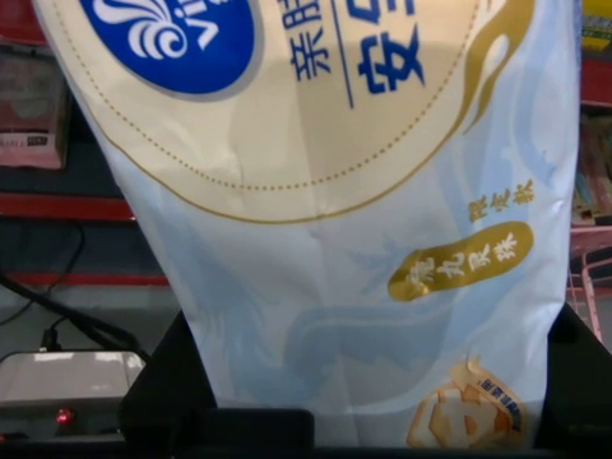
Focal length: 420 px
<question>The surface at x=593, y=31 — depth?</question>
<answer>13.4in</answer>
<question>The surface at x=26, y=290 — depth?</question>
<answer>41.4in</answer>
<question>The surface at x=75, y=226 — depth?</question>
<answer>41.6in</answer>
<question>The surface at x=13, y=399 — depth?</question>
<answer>33.8in</answer>
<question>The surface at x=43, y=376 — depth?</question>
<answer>36.1in</answer>
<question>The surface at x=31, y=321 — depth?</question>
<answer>41.8in</answer>
